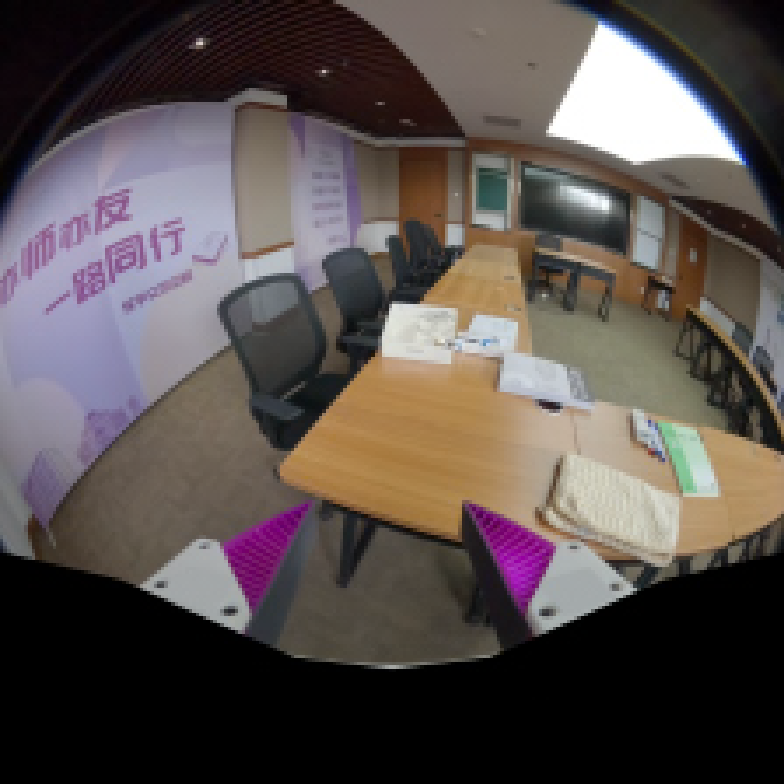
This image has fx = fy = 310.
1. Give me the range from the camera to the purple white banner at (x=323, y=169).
326.4 centimetres
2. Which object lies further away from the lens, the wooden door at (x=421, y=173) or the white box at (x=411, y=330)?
the wooden door
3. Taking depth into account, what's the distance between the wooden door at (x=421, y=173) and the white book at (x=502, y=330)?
548.8 centimetres
